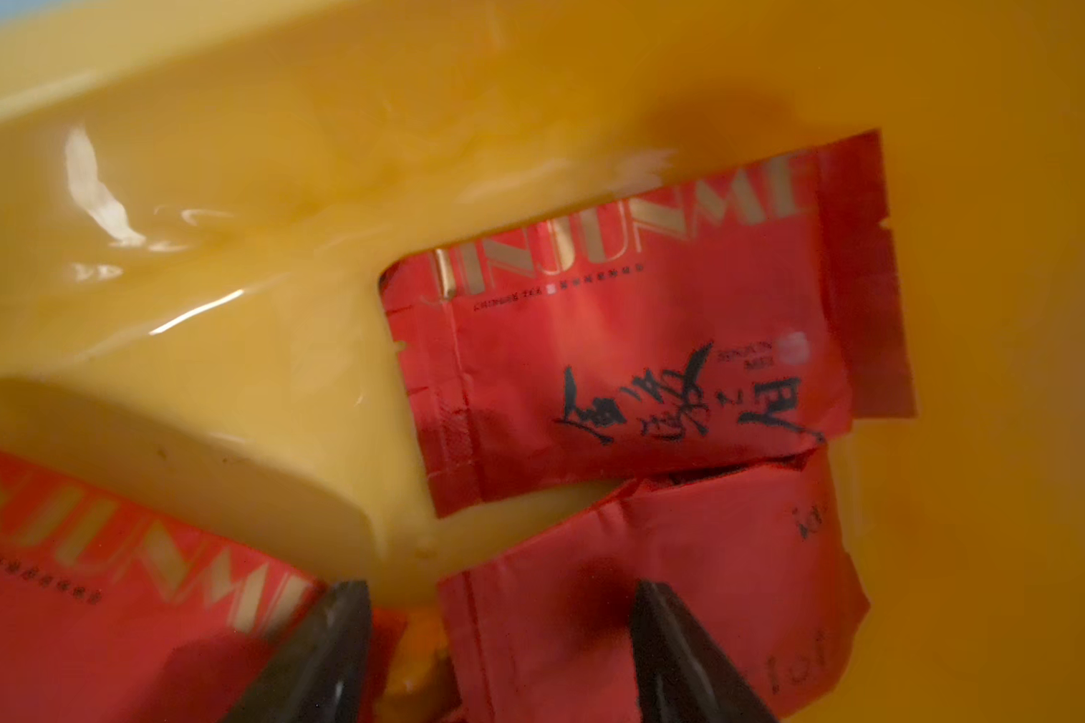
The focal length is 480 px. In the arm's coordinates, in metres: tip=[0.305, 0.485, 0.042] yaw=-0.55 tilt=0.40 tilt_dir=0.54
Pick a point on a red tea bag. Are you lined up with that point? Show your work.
Red tea bag: at (670, 330)
Where the gripper would land: (509, 610)
Offset right in the picture ≈ 0.032 m
Offset up in the picture ≈ 0.051 m
Picture right, in the arm's axes = (cos(yaw), sin(yaw)) = (cos(-0.55), sin(-0.55)) = (0.853, -0.523)
Picture up, in the arm's axes = (-sin(yaw), cos(yaw)) = (0.523, 0.853)
Move = offset right × picture right + offset up × picture up = 0.032 × (0.853, -0.523) + 0.051 × (0.523, 0.853) = (0.054, 0.027) m
Goal = tip + move = (0.305, 0.485) + (0.054, 0.027) = (0.359, 0.512) m
Distance to move = √(0.054² + 0.027²) = 0.060 m
Lined up (within 0.02 m)? 0.060 ≥ 0.02, so no
